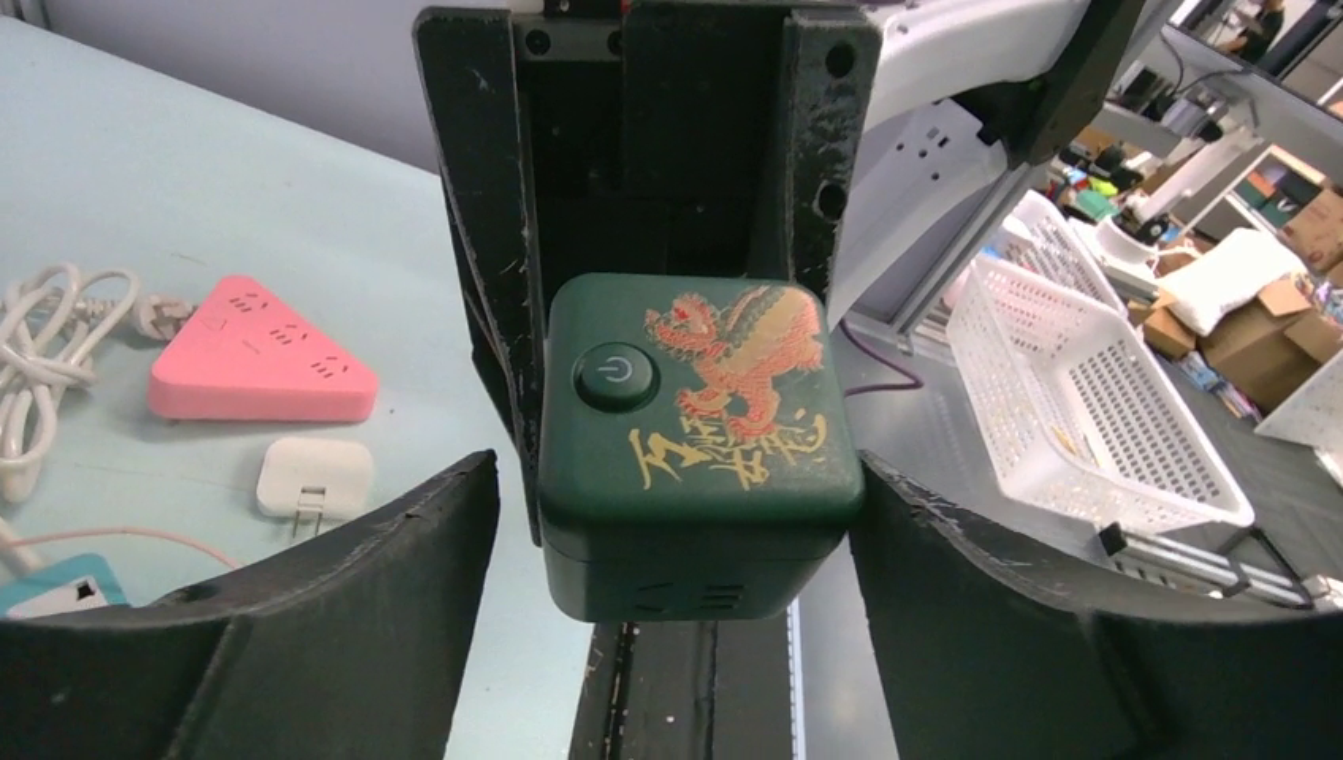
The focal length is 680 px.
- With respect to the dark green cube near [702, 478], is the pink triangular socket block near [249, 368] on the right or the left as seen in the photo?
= left
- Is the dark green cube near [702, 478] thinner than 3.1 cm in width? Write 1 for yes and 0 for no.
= 0
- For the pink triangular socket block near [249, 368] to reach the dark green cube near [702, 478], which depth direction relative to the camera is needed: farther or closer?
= closer
